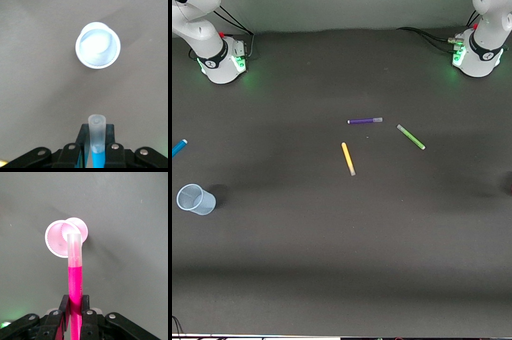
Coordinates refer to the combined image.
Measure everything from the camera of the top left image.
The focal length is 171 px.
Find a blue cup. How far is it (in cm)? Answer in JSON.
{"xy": [97, 45], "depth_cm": 43.9}
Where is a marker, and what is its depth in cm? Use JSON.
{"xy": [97, 144], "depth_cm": 15.2}
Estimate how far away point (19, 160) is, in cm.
10.2
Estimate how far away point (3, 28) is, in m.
0.407
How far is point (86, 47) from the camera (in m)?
0.433
